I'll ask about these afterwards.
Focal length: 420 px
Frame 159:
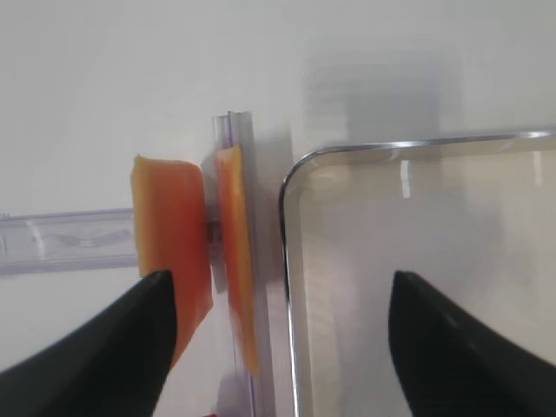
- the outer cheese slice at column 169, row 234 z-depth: 17.5 centimeters.
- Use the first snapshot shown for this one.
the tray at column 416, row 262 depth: 24.7 centimeters.
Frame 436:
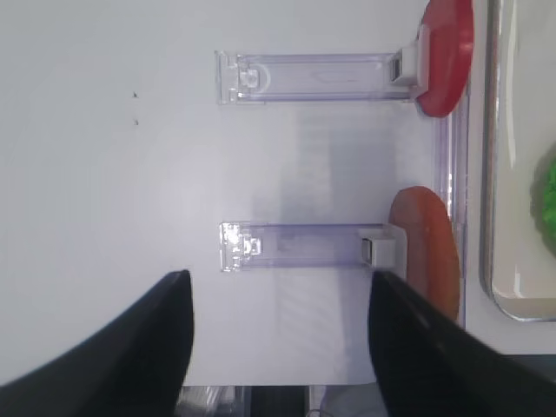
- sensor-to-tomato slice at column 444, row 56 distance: 25.8 centimeters.
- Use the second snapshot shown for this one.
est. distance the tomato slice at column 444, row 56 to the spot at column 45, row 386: 26.0 centimeters.
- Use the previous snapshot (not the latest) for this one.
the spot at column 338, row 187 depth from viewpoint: 24.6 centimeters.
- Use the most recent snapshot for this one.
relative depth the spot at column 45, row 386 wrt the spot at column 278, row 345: -27.0 centimeters.
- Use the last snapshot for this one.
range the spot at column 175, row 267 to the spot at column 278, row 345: 10.0 centimeters.
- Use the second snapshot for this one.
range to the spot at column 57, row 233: 32.7 centimeters.
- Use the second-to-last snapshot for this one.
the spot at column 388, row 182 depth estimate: 24.4 centimeters.
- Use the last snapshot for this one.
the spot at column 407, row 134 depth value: 32.6 centimeters.
